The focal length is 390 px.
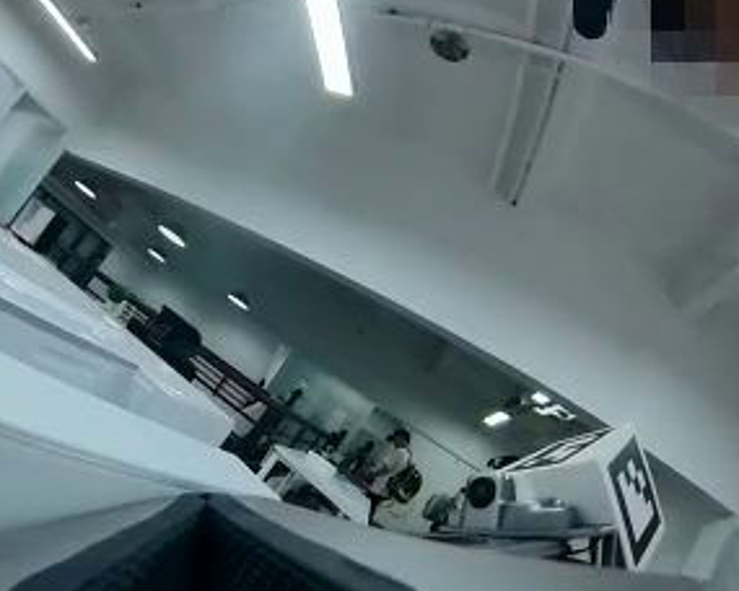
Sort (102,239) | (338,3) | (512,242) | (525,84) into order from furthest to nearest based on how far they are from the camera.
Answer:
(102,239) > (512,242) > (525,84) > (338,3)

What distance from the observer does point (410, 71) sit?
2.90 m

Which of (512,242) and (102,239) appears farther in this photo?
(102,239)

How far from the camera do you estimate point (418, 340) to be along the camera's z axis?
4.67 m

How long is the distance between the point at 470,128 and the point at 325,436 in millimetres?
3305

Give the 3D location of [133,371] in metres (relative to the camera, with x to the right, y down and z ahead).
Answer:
(-0.117, 0.040, 0.172)

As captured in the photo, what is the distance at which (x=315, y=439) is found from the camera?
431.1 cm

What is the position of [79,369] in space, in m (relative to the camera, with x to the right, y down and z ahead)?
(-0.130, 0.035, 0.143)

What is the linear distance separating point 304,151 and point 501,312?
87.47 inches

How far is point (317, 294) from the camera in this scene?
454.4 centimetres

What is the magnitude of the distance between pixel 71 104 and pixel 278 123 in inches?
120.65

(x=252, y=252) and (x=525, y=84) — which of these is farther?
(x=252, y=252)

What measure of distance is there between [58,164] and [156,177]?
5.535ft

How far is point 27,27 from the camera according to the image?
2917 mm

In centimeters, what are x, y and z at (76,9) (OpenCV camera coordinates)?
(-308.9, -360.0, 317.0)

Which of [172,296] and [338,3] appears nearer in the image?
[338,3]

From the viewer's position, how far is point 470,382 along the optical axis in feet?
15.46

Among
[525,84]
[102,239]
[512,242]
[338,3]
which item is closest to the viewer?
[338,3]

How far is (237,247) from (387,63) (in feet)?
8.83

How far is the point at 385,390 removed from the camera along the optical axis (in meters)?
4.60

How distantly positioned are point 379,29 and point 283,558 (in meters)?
3.28

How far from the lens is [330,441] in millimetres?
4379

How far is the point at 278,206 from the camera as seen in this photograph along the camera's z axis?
3.57 m
